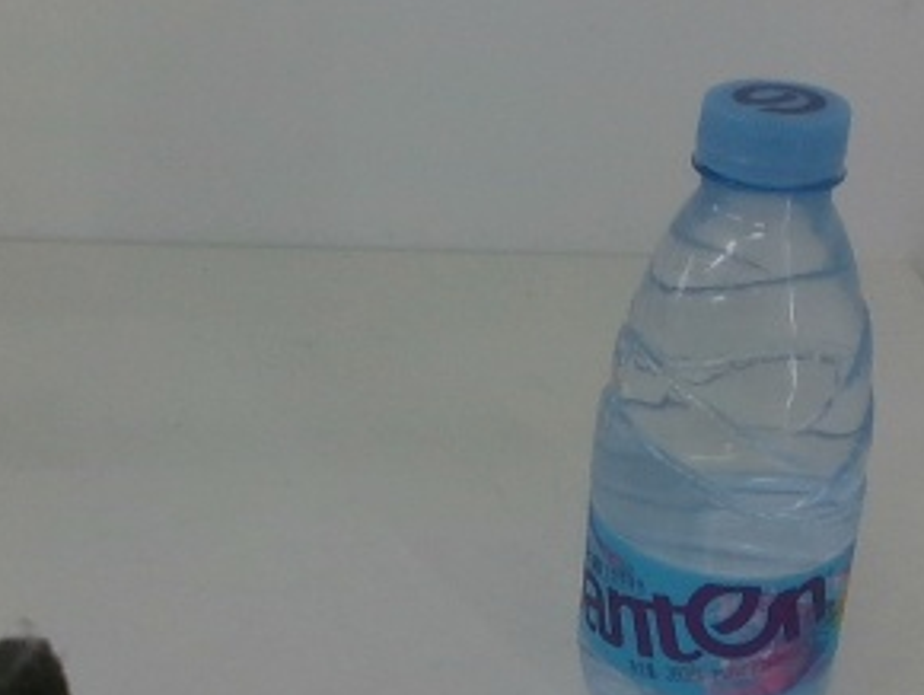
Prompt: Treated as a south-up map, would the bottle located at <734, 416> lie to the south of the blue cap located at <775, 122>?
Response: no

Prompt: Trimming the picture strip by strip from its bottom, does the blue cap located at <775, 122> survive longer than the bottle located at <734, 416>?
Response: yes

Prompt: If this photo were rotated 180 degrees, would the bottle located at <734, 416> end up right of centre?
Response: no

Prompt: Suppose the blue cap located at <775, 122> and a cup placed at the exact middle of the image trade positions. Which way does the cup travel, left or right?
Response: right

